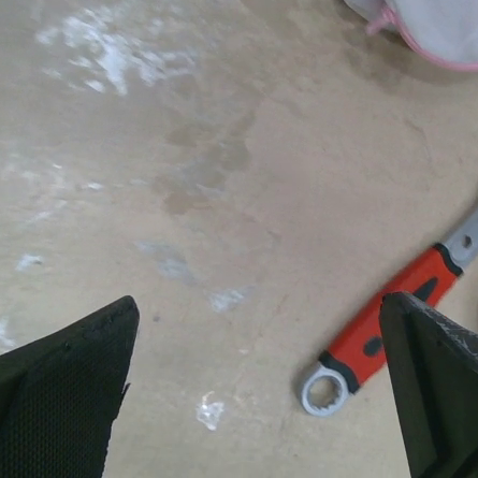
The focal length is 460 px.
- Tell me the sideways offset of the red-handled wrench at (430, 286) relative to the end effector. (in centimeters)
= right 9.7
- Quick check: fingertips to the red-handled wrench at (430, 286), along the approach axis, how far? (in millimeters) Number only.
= 89
